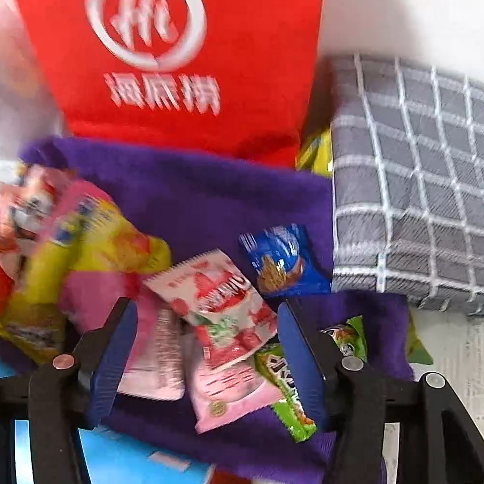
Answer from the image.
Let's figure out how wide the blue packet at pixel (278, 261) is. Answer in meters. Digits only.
0.043
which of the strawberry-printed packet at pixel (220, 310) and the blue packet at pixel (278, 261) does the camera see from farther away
blue packet
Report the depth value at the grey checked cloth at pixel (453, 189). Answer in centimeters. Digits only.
18.2
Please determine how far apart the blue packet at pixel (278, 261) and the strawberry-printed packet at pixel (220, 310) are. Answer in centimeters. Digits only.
6.0
